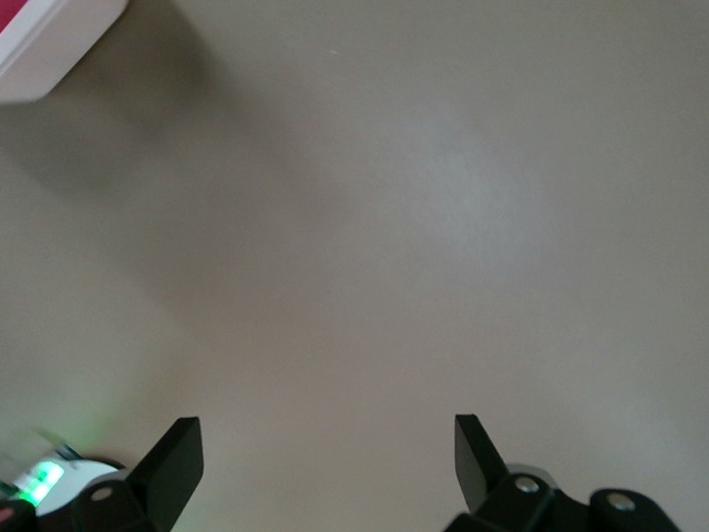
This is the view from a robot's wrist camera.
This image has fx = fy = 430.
The lateral shift required before the jaws line up with the box at (x=49, y=33) is 9.2 inches to the left.
To bring the jaws onto the box at (x=49, y=33) vertically in the wrist view, the gripper should travel 8.8 inches up.
